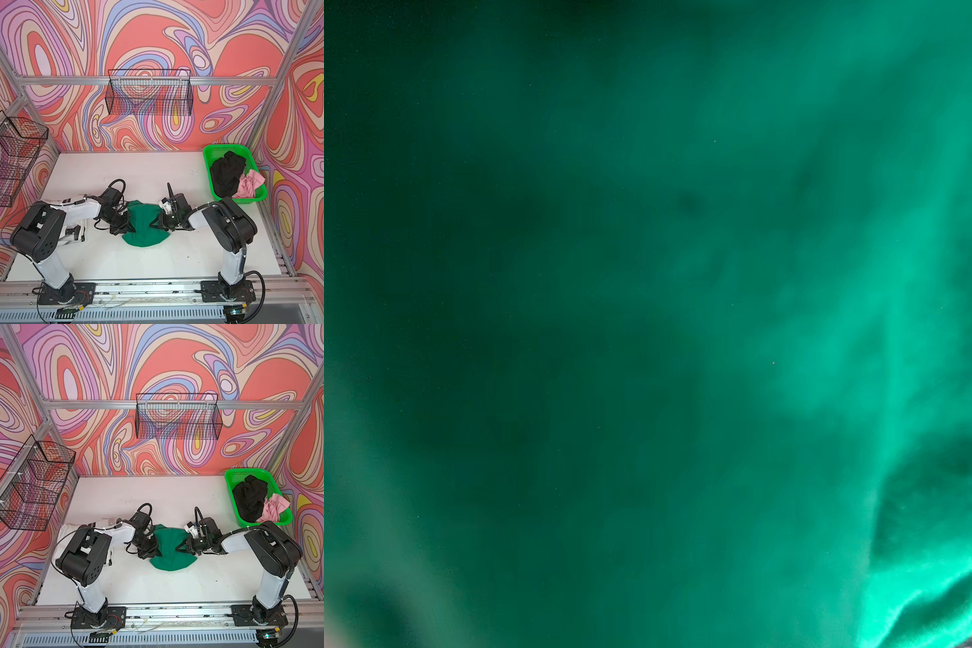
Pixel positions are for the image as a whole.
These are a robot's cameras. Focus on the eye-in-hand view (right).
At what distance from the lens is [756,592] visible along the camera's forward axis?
74mm

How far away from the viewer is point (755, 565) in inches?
2.92

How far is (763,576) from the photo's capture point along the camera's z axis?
0.244 feet

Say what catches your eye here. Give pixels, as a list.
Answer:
- green shirt (736,263)

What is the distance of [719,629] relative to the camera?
7.1 centimetres
